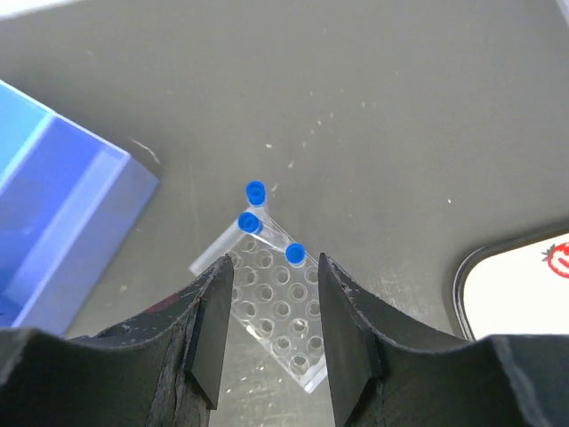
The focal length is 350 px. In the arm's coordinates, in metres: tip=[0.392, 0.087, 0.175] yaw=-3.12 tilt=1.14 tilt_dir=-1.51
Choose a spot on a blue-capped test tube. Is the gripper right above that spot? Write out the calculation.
Blue-capped test tube: at (250, 222)
Going straight down, the gripper lands at: (293, 287)
Gap right in the image ≈ -0.025 m
Gap up in the image ≈ 0.038 m
Image right, in the arm's axes = (cos(yaw), sin(yaw)) = (cos(-3.12), sin(-3.12)) = (-1.000, -0.022)
Image up, in the arm's axes = (-sin(yaw), cos(yaw)) = (0.022, -1.000)
Move = gap right × image right + gap up × image up = -0.025 × (-1.000, -0.022) + 0.038 × (0.022, -1.000) = (0.026, -0.037) m
New position = tip + move = (0.392, 0.087) + (0.026, -0.037) = (0.418, 0.050) m
Distance to move = √(0.026² + (-0.037)²) = 0.045 m
Lined up (within 0.02 m)? 0.045 ≥ 0.02, so no
